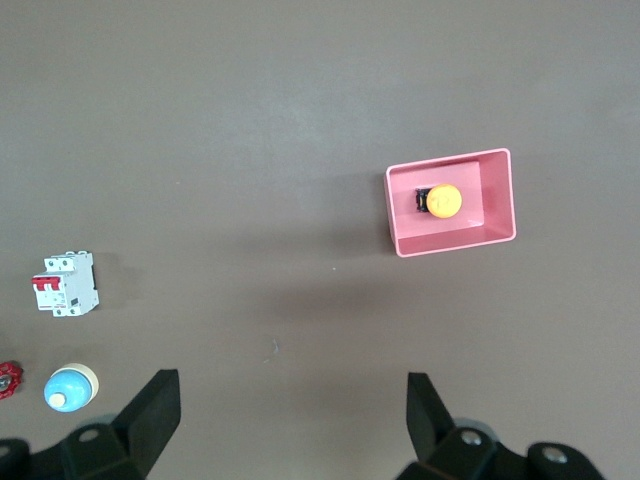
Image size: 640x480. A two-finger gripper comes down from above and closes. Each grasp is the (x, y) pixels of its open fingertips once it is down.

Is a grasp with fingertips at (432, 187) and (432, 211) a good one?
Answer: No

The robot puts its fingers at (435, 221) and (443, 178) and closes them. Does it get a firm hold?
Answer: Yes

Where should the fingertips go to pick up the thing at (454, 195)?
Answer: [[432, 224], [443, 175]]

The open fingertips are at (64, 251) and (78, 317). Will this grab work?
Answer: Yes

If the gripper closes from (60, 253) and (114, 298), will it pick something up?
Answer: No

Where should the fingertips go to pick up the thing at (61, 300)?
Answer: [[54, 253], [79, 318]]

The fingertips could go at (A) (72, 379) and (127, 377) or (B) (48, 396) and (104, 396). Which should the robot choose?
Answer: B

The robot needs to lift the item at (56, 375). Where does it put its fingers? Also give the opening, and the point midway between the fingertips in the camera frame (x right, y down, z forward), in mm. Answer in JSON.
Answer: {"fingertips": [[52, 365], [94, 405]], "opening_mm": 82, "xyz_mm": [-356, 207, 549]}

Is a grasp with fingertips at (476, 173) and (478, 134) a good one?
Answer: Yes

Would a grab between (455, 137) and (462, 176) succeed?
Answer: Yes

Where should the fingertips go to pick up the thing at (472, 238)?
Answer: [[455, 223], [471, 254]]

